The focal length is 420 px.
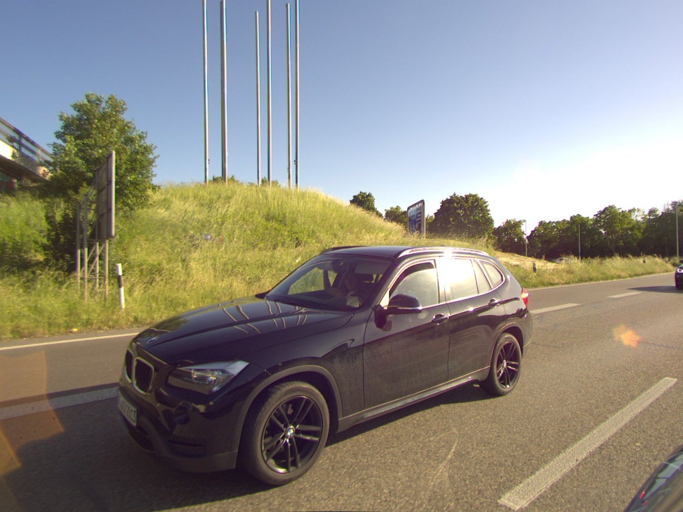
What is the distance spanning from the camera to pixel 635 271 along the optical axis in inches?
1067

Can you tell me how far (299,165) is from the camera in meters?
37.3

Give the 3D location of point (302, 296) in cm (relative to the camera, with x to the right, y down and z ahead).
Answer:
(-37, 37, 407)

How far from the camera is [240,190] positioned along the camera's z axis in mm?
28985

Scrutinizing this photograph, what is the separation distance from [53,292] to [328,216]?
20606mm

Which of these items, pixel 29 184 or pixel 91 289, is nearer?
pixel 91 289

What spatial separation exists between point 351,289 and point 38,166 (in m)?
21.8

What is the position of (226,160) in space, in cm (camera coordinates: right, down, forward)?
(-926, -741, 3398)

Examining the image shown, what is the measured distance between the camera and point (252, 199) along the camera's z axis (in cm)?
2698

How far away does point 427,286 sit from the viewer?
4.34m

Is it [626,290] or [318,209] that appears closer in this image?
[626,290]

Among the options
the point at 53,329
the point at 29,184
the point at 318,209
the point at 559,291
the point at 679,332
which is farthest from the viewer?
the point at 318,209

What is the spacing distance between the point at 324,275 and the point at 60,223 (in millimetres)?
9602

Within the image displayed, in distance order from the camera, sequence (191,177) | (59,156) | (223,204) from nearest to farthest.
(59,156) < (223,204) < (191,177)

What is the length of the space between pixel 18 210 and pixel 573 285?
22.5 metres

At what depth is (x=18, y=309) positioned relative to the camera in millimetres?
7441

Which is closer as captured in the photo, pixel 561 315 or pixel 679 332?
pixel 679 332

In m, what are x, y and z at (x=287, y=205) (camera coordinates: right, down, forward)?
(-3.52, -3.17, 27.69)

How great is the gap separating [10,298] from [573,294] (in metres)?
15.6

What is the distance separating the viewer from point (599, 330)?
8022 mm

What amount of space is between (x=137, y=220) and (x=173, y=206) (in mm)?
5111

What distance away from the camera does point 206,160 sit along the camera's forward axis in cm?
3651

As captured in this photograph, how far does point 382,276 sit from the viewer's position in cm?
481
